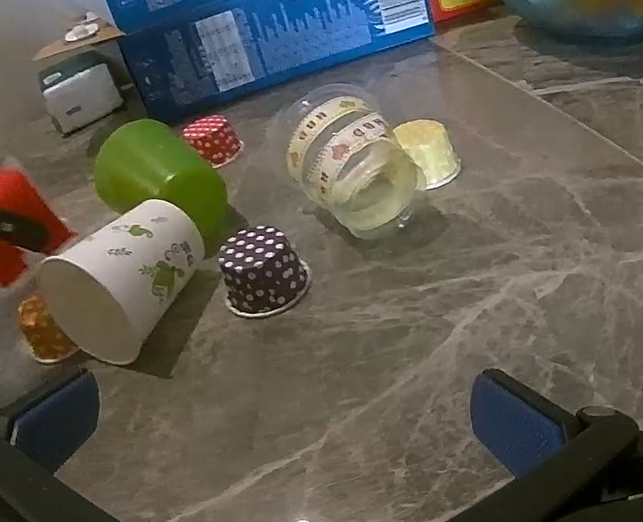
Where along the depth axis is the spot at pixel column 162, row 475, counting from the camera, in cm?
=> It's roughly 24.3 cm from the lens.
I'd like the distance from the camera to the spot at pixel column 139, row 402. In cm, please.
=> Maybe 28.1 cm.
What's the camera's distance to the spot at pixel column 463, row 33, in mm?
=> Maybe 559 mm.
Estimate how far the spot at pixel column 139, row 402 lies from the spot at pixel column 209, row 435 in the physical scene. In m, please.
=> Best guess: 0.049 m.
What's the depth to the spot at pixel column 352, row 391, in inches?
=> Depth: 10.0 in.
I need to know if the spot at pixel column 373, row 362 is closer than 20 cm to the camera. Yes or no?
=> no
